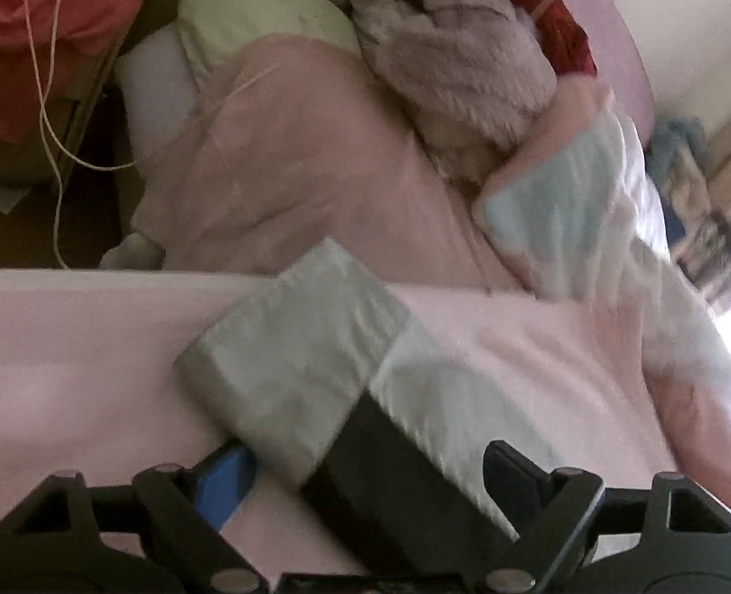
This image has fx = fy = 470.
Operator: Is the spot at [674, 33] out past 67 centimeters from the camera?
Robot: yes
Operator: I'd like the distance from the camera to the spot at [486, 157]. I need it in centimeters. Answer in a sentence.
Robot: I'd estimate 48.7 centimeters.
Operator: At what distance from the camera does the spot at [203, 360] appear? I need it in centimeters. Tell me briefly.
Robot: Roughly 15.0 centimeters from the viewpoint.
Operator: how far away is the spot at [276, 165] from the camera in this shot
I need it in centimeters. Tell me briefly.
Robot: About 40.1 centimeters.
Operator: Say the depth of the spot at [152, 162]. I need it in centimeters. Answer in a sentence.
Robot: It's roughly 50.7 centimeters from the lens.
Operator: What distance separates the spot at [510, 129] from the camera? I need it in centimeters. Tell me briefly.
Robot: Maybe 47.2 centimeters.
